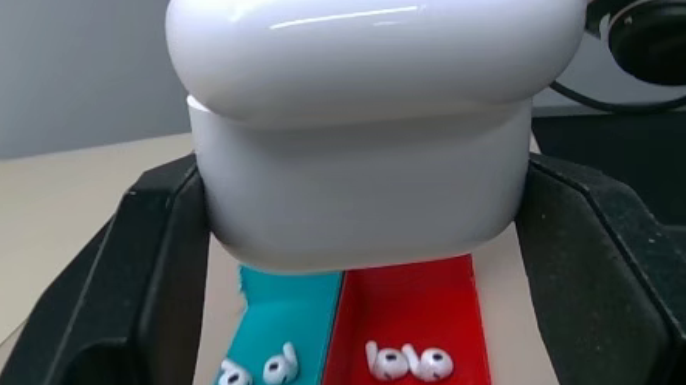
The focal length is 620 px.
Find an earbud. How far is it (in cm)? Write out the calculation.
Location: (282, 367)
Endpoints: (266, 383), (295, 355)
Size in pixels = sqrt((295 - 266)^2 + (383 - 355)^2) = 40 px
Actual size: about 2.1 cm
Distance from the camera = focal length * actual size / size in pixels = 620 * 2.1 / 40 = 32.5 cm
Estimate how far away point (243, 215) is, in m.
0.09
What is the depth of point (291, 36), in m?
0.07
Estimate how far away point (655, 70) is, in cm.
32.4
